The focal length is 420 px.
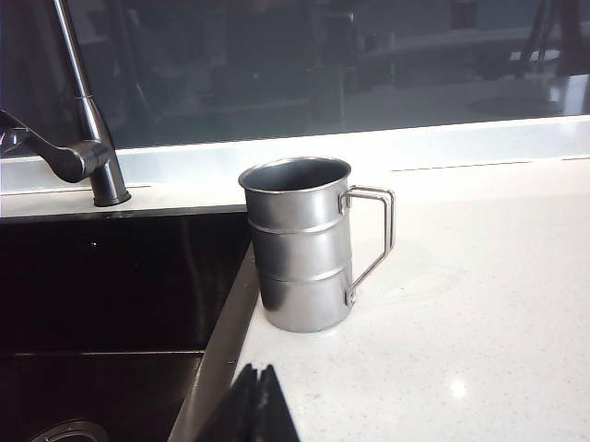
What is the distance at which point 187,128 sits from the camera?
618 millimetres

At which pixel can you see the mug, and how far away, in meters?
(303, 240), 0.259 meters

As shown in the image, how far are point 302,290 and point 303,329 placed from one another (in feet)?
0.105

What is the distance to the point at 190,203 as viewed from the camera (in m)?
0.551

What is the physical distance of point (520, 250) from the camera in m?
0.368

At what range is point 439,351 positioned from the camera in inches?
10.43

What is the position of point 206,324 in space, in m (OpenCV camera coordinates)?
(-0.125, 0.140, 0.562)

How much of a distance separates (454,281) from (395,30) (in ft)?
1.191

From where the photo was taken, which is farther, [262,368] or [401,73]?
[401,73]

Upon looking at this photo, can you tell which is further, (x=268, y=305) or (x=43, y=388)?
(x=43, y=388)

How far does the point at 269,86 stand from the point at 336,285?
0.387m

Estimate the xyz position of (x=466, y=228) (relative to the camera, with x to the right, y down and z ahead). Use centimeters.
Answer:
(16.5, 0.9, 41.6)

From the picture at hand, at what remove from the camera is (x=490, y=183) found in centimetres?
52.3

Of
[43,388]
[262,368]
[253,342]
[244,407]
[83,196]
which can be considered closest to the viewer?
[244,407]

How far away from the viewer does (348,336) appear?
0.284 metres

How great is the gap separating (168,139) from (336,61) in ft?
0.887

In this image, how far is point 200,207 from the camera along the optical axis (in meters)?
0.525

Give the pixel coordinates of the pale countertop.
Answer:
[462,303]

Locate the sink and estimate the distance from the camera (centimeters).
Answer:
(121, 295), 55.4 centimeters

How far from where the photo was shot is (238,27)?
1.829 feet
